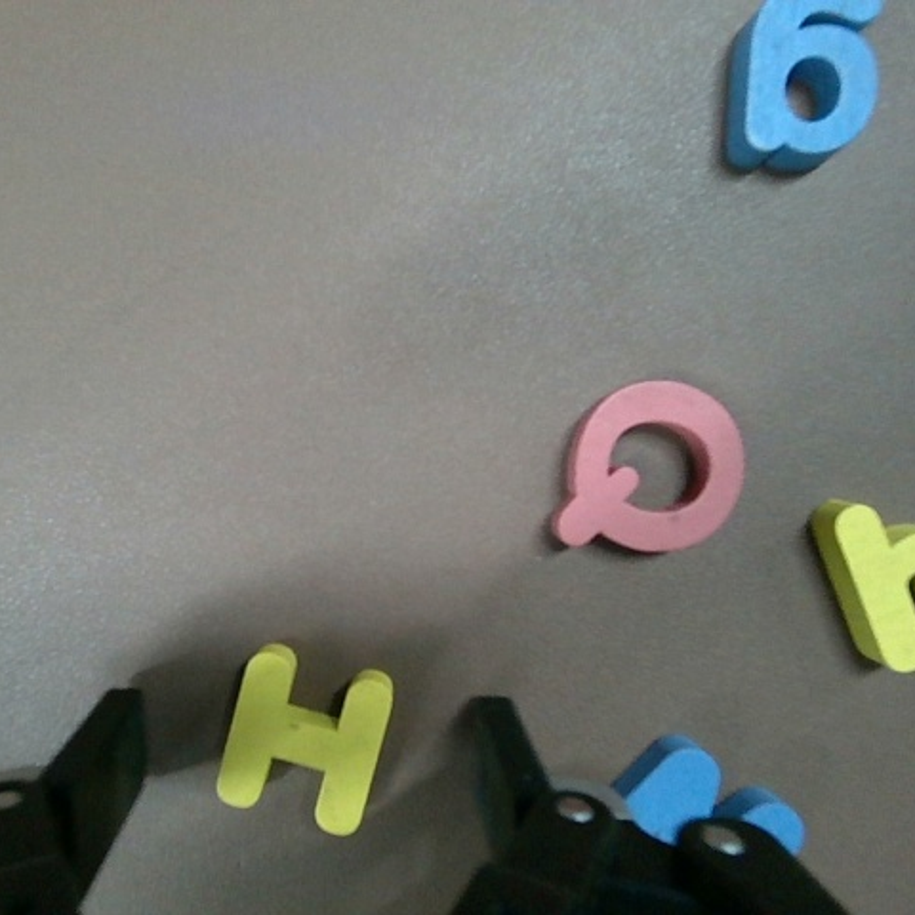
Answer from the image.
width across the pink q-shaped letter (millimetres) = 32
